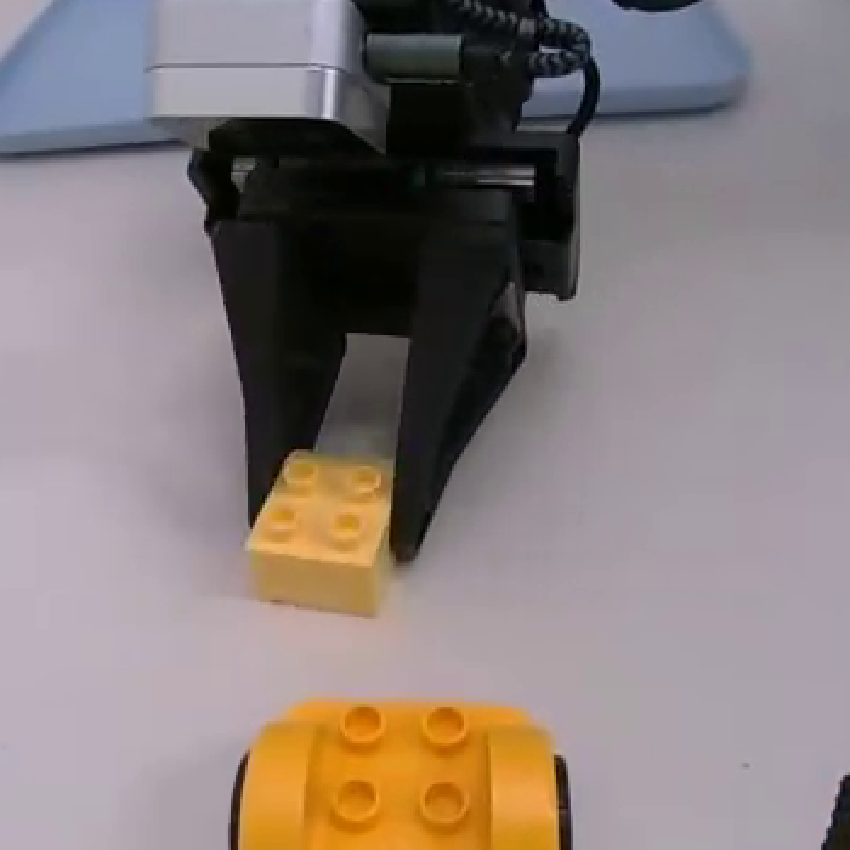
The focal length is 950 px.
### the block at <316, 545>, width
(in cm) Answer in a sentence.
Edge to edge, the block at <316, 545> spans 3.2 cm.

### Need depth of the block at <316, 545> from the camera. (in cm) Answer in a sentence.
The estimated depth of the block at <316, 545> from the camera is 22.6 cm.

